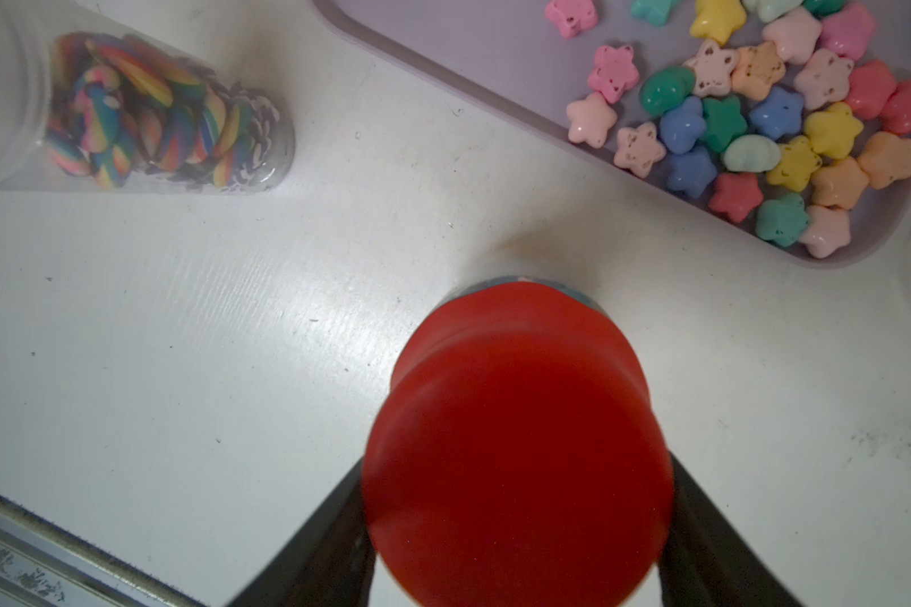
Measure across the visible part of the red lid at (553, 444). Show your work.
Real size ≈ 5.7 cm
Edge pixels: (368, 444), (664, 444)
Size in pixels = 664 − 368 = 296 px
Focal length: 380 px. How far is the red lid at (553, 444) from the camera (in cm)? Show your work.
Depth = focal length × real size ÷ size in pixels = 380 × 5.7 ÷ 296 = 7.3 cm
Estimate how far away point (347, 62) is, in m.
0.193
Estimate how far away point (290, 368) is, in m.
0.215
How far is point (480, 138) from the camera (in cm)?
19.6
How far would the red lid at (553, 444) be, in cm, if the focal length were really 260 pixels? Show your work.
Depth = focal length × real size ÷ size in pixels = 260 × 5.7 ÷ 296 = 5.0 cm
